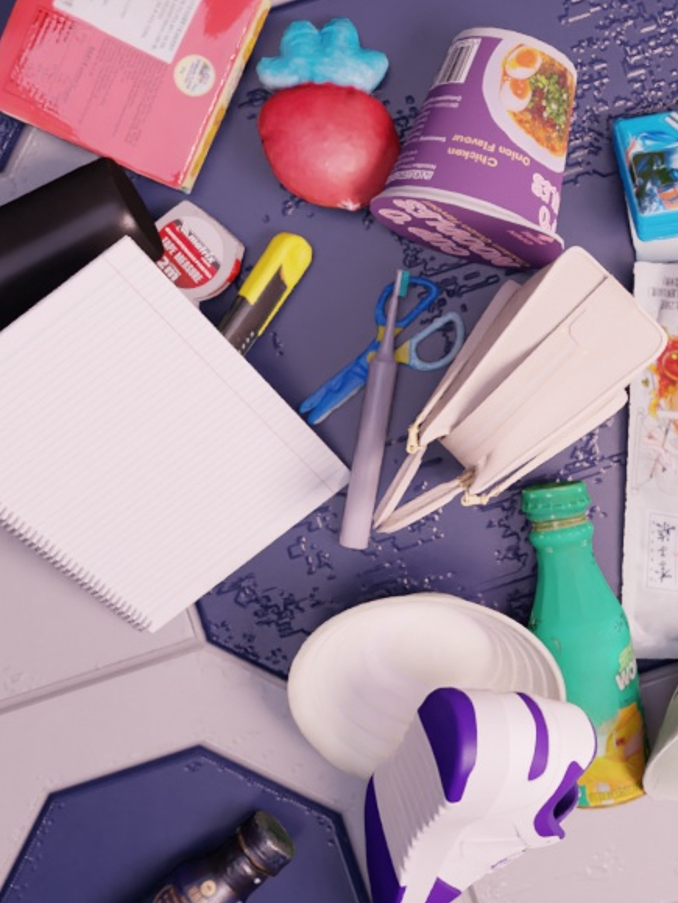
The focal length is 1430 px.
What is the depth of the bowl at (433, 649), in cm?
92.6
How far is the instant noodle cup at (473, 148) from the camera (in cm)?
90.1
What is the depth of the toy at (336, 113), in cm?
92.7
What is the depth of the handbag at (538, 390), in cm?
86.7
